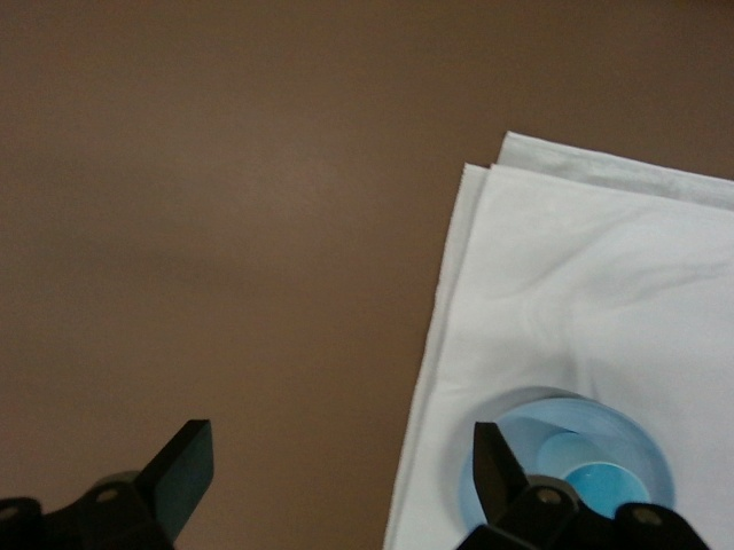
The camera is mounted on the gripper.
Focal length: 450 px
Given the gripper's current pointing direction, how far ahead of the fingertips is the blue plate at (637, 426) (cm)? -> About 24.4 centimetres.
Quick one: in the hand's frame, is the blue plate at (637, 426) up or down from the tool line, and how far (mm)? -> It's 98 millimetres down.
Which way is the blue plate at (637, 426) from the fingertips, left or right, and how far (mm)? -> Around 261 millimetres to the right.
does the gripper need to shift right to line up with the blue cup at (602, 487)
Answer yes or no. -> yes
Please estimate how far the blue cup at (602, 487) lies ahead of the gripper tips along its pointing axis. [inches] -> Approximately 8.3 inches.
